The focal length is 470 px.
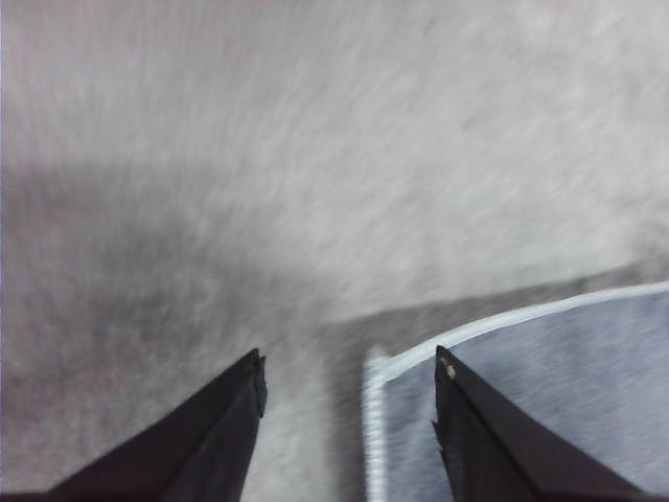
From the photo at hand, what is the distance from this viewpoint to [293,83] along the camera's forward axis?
15.6 cm

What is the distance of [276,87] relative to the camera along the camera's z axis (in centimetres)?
15.3

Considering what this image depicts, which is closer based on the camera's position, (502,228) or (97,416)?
(97,416)

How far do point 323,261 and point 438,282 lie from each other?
0.050 m

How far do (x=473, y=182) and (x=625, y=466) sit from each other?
6.38 inches

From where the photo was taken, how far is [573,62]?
9.78 inches

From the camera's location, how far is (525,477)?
7.2cm

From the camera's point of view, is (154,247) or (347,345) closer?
(154,247)

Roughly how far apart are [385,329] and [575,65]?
0.184 meters

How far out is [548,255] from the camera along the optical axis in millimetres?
219

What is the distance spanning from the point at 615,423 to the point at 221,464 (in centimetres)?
21.4

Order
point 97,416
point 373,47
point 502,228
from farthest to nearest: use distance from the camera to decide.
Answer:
point 502,228
point 373,47
point 97,416

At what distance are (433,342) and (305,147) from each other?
0.079 meters

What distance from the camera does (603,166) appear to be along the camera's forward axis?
253mm

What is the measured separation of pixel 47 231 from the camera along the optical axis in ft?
0.375

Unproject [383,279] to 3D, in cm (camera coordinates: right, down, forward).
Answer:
(1.2, 1.0, 16.6)

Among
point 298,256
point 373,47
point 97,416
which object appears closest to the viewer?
point 97,416

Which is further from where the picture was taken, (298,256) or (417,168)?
(417,168)

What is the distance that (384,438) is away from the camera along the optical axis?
159 mm

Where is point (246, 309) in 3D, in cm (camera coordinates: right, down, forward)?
(-3.0, 1.7, 13.8)

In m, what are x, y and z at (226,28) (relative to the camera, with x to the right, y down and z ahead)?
(-0.037, -0.068, 0.146)

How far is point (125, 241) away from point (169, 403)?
0.044m

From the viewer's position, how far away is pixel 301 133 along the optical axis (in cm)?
15.6
